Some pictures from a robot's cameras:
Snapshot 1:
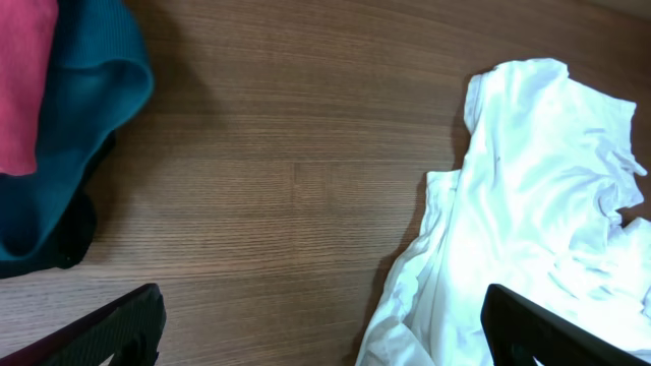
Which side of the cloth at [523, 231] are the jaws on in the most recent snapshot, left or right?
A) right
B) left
B)

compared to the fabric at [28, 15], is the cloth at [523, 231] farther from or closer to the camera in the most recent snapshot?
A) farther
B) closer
A)

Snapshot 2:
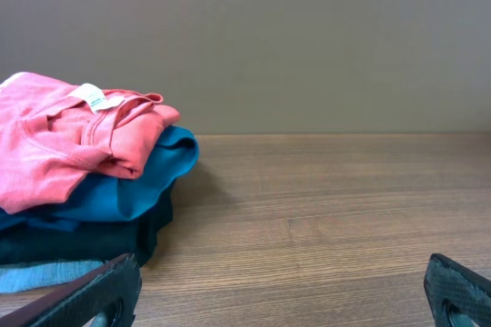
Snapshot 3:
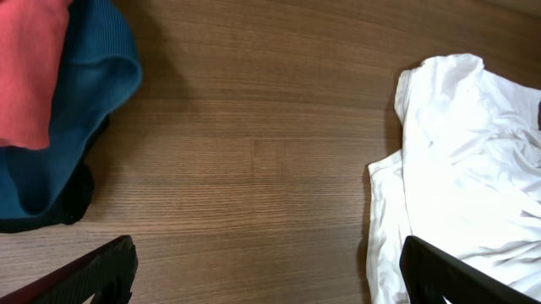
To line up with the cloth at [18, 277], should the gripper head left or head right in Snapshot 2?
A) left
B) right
A)

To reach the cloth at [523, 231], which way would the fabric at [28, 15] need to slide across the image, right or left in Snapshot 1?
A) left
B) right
B)

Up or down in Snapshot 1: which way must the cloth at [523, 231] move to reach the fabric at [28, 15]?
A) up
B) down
A)

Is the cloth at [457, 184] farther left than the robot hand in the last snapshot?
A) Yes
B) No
B)

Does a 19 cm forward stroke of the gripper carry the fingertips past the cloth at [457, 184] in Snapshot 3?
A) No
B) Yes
A)

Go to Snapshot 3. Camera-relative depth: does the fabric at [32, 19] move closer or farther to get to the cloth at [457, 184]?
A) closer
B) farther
B)

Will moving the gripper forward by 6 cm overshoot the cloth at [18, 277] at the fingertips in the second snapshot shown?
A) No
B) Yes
A)

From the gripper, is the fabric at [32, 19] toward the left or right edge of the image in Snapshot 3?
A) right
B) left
B)

